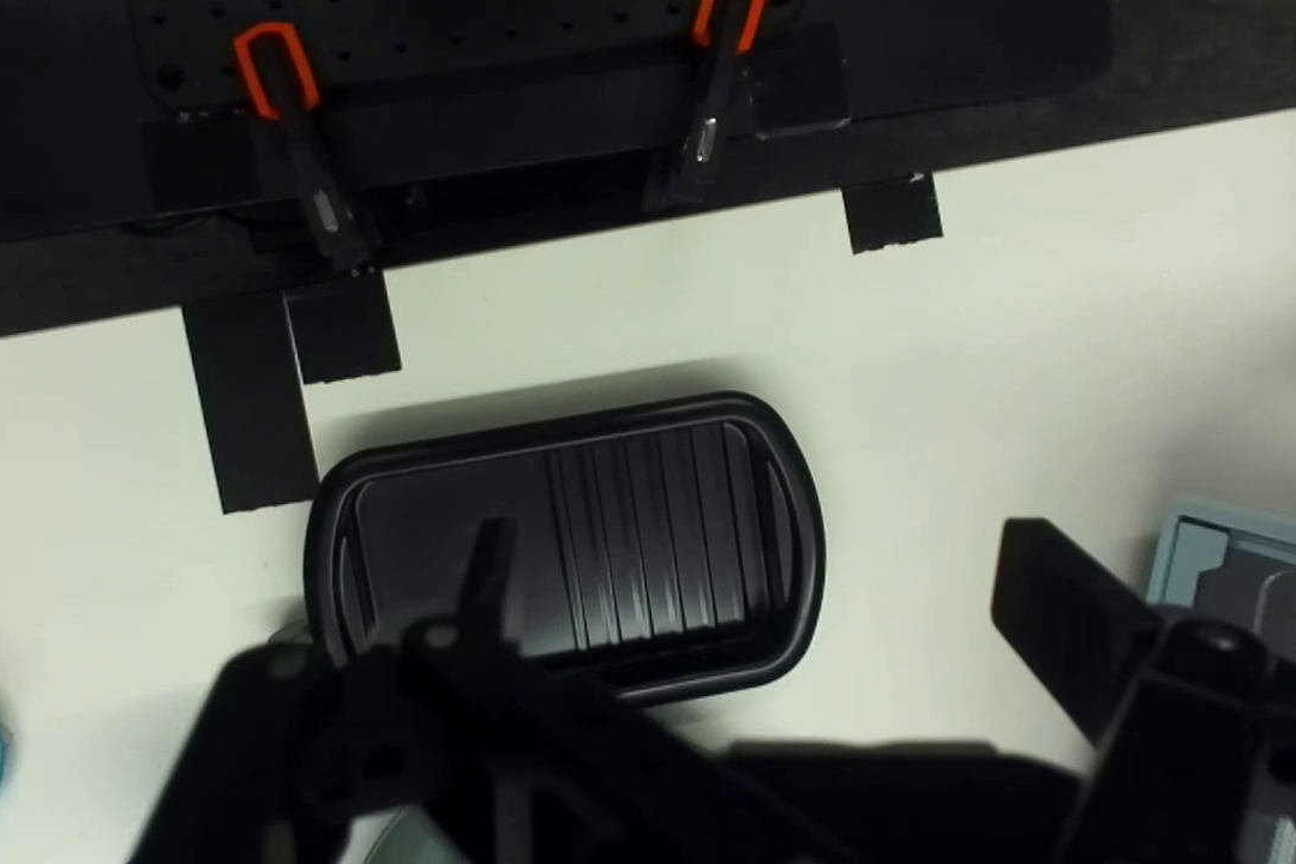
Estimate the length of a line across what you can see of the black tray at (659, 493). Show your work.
Actual size ≈ 26.0 cm
Edges: (309, 609), (820, 527)
Size in pixels = √((820 - 309)² + (609 - 527)²) = 518 px
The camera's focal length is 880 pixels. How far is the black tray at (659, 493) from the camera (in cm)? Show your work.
Distance = focal length × actual size / size in pixels = 880 × 26.0 / 518 = 44.2 cm
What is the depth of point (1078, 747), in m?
0.51
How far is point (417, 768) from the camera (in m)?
0.12
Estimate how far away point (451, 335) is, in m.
0.46
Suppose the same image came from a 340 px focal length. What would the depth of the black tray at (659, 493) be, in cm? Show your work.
Distance = focal length × actual size / size in pixels = 340 × 26.0 / 518 = 17.1 cm
